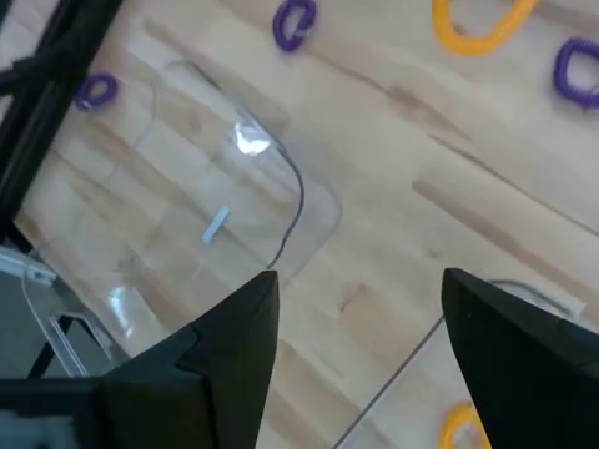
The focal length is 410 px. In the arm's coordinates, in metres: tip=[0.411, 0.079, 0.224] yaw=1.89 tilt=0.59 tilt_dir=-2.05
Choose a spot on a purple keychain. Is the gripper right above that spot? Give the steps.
Purple keychain: at (588, 99)
Going straight down, the gripper lands at: (469, 259)
Gap right in the picture ≈ 0.084 m
Gap up in the picture ≈ 0.115 m
Picture right, in the arm's axes = (cos(yaw), sin(yaw)) = (cos(1.89), sin(1.89)) = (-0.314, 0.949)
Picture up, in the arm's axes = (-sin(yaw), cos(yaw)) = (-0.949, -0.314)
Move = gap right × picture right + gap up × picture up = 0.084 × (-0.314, 0.949) + 0.115 × (-0.949, -0.314) = (-0.136, 0.044) m
Goal = tip + move = (0.411, 0.079) + (-0.136, 0.044) = (0.275, 0.123) m
Distance to move = √((-0.136)² + 0.044²) = 0.143 m
Lined up (within 0.02 m)? 0.143 ≥ 0.02, so no
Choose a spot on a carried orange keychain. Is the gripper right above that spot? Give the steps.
Carried orange keychain: at (466, 45)
Going straight down, the gripper lands at: (469, 259)
Gap right in the picture ≈ 0.001 m
Gap up in the picture ≈ 0.173 m
Picture right, in the arm's axes = (cos(yaw), sin(yaw)) = (cos(1.89), sin(1.89)) = (-0.314, 0.949)
Picture up, in the arm's axes = (-sin(yaw), cos(yaw)) = (-0.949, -0.314)
Move = gap right × picture right + gap up × picture up = 0.001 × (-0.314, 0.949) + 0.173 × (-0.949, -0.314) = (-0.164, -0.053) m
Goal = tip + move = (0.411, 0.079) + (-0.164, -0.053) = (0.247, 0.026) m
Distance to move = √((-0.164)² + (-0.053)²) = 0.172 m
Lined up (within 0.02 m)? 0.172 ≥ 0.02, so no
